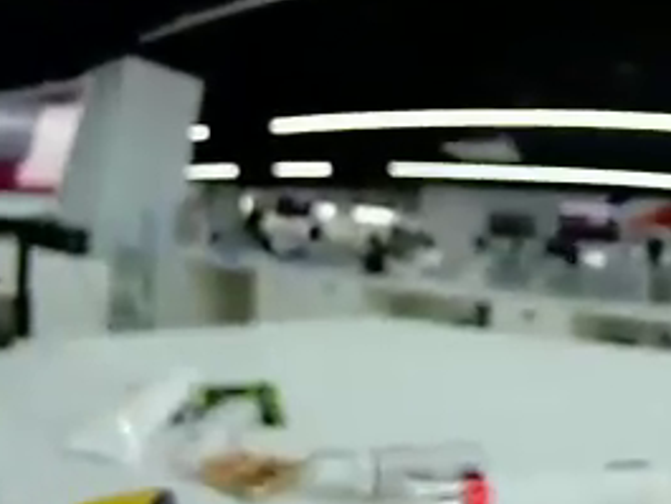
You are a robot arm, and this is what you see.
- How far into the scene is the white tube at (576,502), counting from the camera?
- about 1ft
- Compared with the point at (64,140), is the point at (163,21) closer to the camera? Answer yes or no.
- no
- Along the viewing direction, how far away is the point at (158,292)?
- about 12ft
- Camera-to-point at (175,173) range?
- about 16ft
- Estimate the distance that separates the point at (175,173) and the white tube at (576,502).
- about 17ft
- Measure the straight-line distance from the point at (629,469) to the point at (145,188).
- about 16ft
